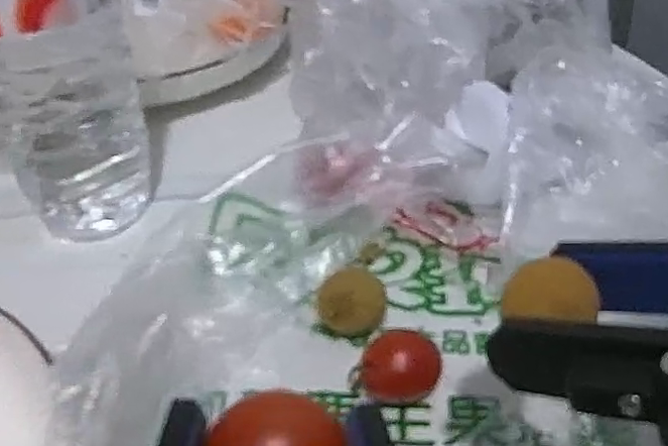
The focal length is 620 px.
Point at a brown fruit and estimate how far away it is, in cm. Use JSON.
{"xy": [550, 290], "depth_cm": 13.5}
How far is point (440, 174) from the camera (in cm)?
23.8
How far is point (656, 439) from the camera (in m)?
0.190
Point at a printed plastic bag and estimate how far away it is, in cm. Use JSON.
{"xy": [488, 435], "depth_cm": 20.3}
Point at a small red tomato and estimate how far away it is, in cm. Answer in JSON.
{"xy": [400, 363], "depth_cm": 20.4}
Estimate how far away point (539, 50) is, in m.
0.246
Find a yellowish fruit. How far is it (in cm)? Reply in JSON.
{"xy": [351, 301], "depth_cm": 22.8}
